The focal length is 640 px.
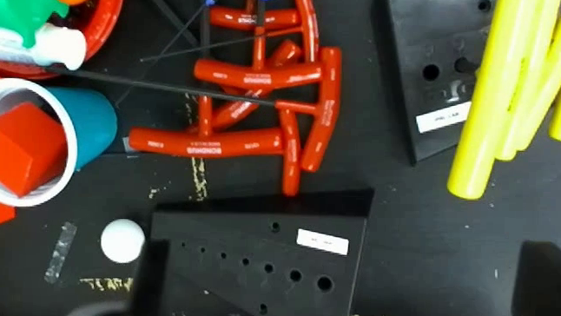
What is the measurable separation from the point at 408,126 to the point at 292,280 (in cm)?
15.7

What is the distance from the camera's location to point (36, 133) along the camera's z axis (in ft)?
1.514

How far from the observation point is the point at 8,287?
62.8cm

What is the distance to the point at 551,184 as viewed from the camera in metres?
0.527

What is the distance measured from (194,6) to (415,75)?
0.195m

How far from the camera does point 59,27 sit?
524 mm

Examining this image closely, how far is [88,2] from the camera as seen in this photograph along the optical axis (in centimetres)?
51.7

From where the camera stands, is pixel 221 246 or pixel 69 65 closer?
pixel 69 65

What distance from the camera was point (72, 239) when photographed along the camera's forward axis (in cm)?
60.6

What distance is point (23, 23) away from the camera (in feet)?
1.453

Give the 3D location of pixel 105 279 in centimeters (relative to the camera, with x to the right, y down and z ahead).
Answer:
(-17.2, 12.0, 60.7)

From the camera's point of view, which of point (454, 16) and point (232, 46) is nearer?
point (454, 16)

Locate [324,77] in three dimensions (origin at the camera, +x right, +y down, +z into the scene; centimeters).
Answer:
(3.4, -6.4, 51.9)

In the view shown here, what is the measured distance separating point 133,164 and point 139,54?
100 mm

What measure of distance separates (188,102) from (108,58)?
0.084 meters

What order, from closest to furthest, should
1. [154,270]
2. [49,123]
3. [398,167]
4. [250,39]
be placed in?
1. [154,270]
2. [49,123]
3. [250,39]
4. [398,167]

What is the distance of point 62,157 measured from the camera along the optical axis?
19.21 inches

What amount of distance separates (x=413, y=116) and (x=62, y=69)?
0.279 metres

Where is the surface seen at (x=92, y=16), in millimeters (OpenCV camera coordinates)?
(-154, -115, 514)

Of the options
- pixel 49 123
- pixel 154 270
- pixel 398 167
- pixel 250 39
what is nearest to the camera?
pixel 154 270

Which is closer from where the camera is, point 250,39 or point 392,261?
point 250,39

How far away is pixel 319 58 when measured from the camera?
522 millimetres

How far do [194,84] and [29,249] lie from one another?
0.799 feet
